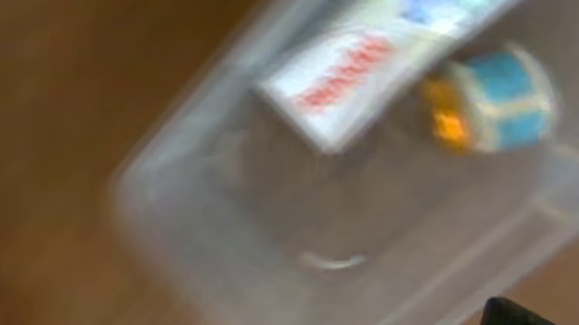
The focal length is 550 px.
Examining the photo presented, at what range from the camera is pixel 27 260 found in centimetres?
35.0

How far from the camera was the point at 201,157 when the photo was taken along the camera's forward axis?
1.071 feet

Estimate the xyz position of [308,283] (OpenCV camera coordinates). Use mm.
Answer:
(10, 71, 330)

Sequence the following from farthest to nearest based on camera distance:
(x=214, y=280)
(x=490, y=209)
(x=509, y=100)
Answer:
(x=214, y=280) → (x=490, y=209) → (x=509, y=100)

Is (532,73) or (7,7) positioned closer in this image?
(532,73)

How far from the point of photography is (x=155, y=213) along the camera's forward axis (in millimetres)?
335

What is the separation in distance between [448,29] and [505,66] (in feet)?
0.103

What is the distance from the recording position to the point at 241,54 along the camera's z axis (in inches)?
12.42

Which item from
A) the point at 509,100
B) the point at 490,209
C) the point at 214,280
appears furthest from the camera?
the point at 214,280

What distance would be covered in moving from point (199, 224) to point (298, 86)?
0.363ft

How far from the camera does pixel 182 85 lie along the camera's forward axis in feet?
1.056

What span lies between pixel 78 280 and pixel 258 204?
0.434 feet

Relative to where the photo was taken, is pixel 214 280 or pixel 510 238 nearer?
pixel 510 238

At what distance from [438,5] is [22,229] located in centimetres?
28.7

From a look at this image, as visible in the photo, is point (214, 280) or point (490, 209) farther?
point (214, 280)

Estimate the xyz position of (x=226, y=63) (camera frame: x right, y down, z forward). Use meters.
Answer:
(-0.038, -0.058, 0.317)

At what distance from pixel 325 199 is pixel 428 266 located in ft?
0.222

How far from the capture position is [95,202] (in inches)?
13.33

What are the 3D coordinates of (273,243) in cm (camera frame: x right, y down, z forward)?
(-1.1, 4.8, 32.9)

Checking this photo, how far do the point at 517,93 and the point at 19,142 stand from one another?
29.1 centimetres

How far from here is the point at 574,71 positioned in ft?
0.979

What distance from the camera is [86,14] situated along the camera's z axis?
1.057 feet

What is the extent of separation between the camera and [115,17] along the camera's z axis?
32.0 cm
